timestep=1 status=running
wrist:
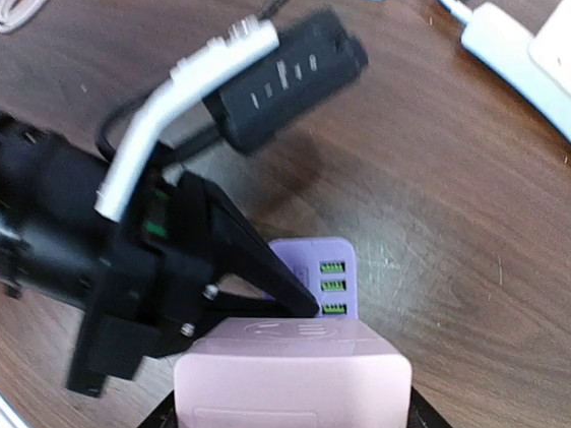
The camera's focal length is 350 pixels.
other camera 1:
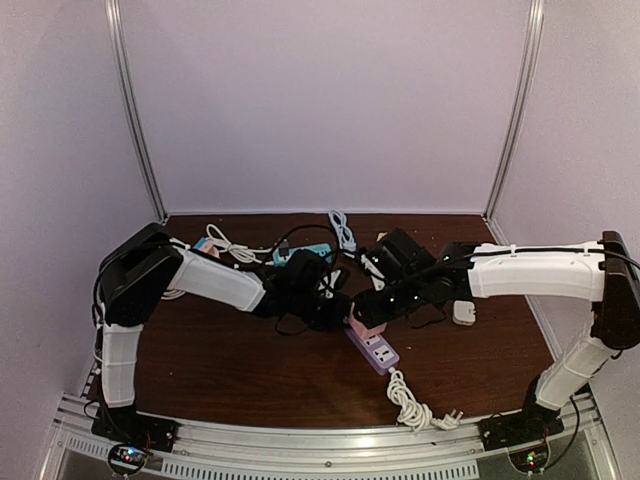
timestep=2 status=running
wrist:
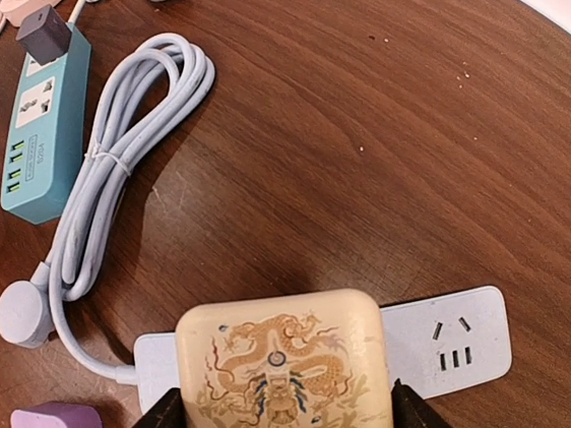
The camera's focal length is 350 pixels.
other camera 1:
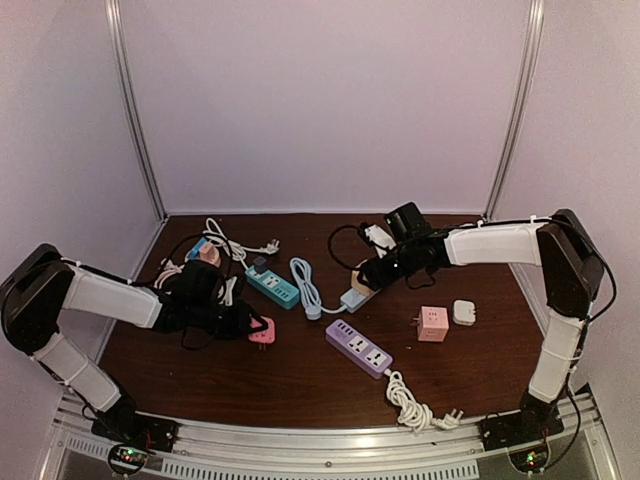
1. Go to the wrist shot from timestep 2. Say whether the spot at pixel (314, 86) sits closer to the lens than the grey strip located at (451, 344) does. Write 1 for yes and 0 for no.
0
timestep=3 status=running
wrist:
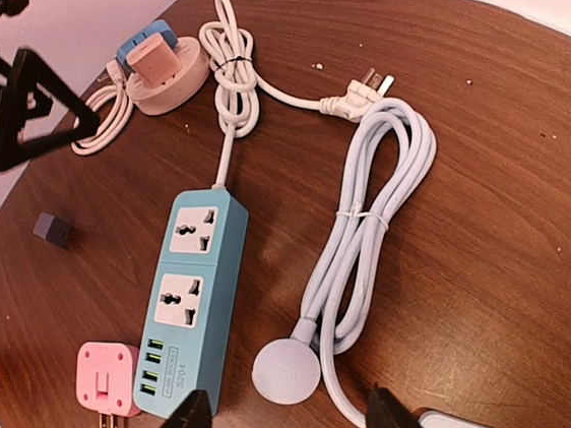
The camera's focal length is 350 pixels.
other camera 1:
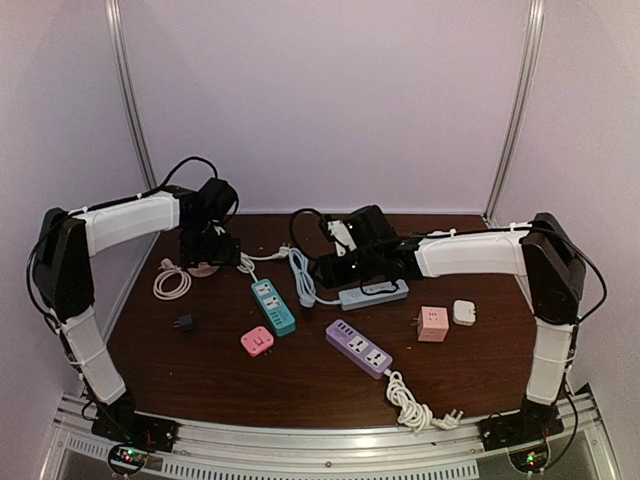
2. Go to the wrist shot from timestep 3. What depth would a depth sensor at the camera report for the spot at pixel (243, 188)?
27.1 cm, roughly.
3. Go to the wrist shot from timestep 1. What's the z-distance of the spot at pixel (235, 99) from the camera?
Depth: 9.4 cm.
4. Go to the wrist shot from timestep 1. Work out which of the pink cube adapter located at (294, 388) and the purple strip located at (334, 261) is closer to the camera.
The pink cube adapter is the nearer one.
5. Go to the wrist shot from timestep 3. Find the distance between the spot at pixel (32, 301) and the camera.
About 30.4 cm from the camera.
